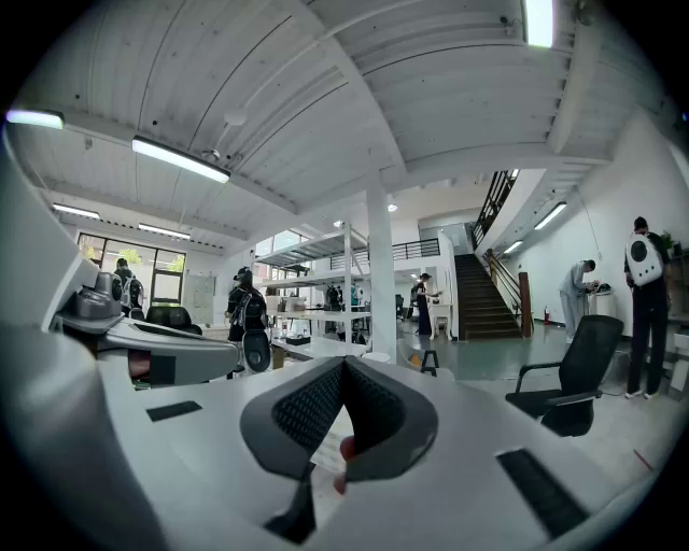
Please tell me whether the spot at pixel (458, 168) or the spot at pixel (283, 333) is farther from the camera.

the spot at pixel (283, 333)

Please tell me whether the spot at pixel (345, 160) or the spot at pixel (226, 202) is farther from the camera.

the spot at pixel (226, 202)

Please tell me whether the spot at pixel (336, 339) or the spot at pixel (374, 141) is farther from the camera.

the spot at pixel (336, 339)

